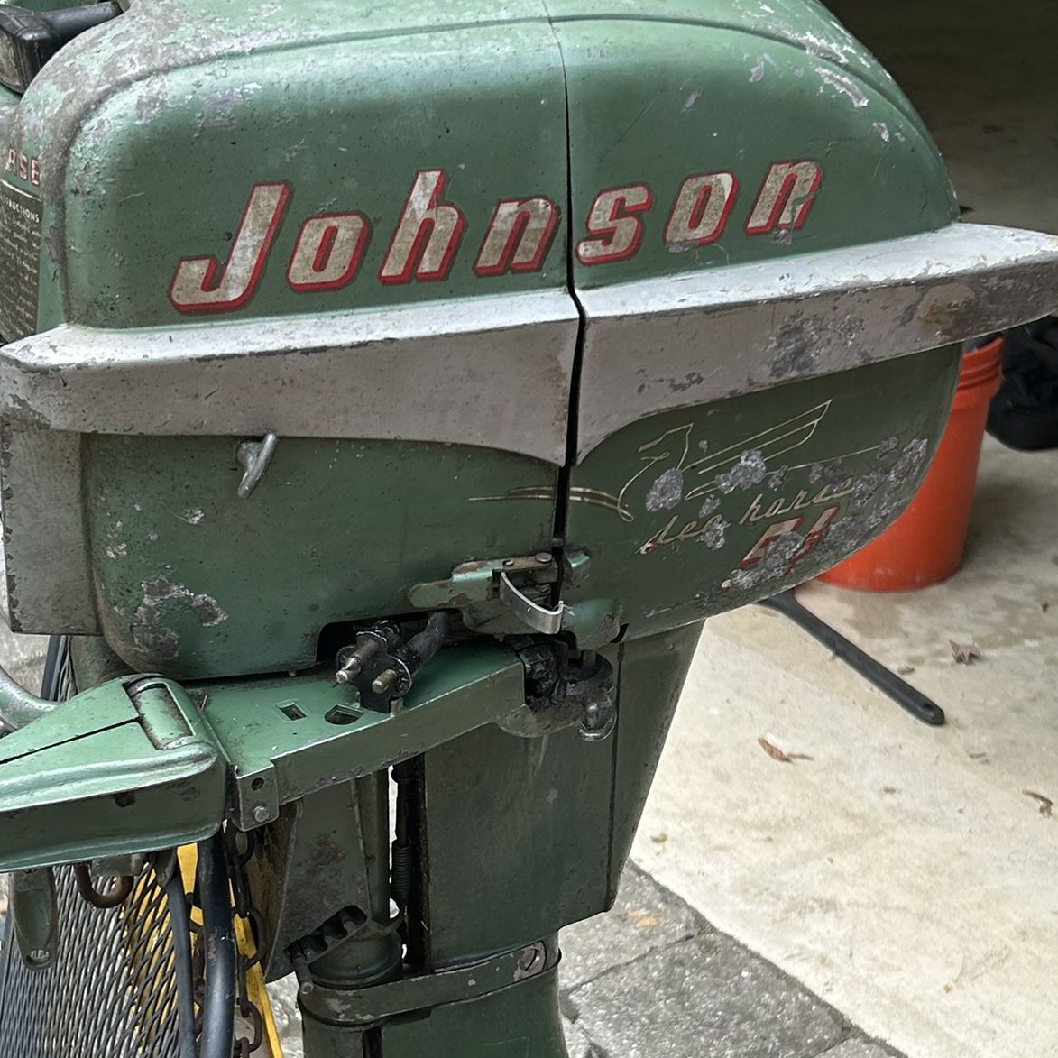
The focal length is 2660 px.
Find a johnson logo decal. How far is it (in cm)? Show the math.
Position in the image: (497, 249)
Opposite edges: (175, 274), (814, 191)
Apparent size = sqrt((814 - 175)^2 + (274 - 191)^2) = 644 px
Physical size: about 31.0 cm
Depth = focal length * physical size / apparent size = 2660 * 31.0 / 644 = 128.0 cm
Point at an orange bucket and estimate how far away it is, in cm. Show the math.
Position in the image: (937, 494)
Opposite edges: (887, 588), (1001, 338)
Apparent size = sqrt((1001 - 887)^2 + (588 - 338)^2) = 275 px
Physical size: about 28.5 cm
Depth = focal length * physical size / apparent size = 2660 * 28.5 / 275 = 275.7 cm
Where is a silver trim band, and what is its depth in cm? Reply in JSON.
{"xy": [804, 317], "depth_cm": 132.5}
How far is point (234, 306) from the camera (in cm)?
126.6
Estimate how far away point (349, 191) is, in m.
1.265
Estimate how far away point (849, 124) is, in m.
1.325
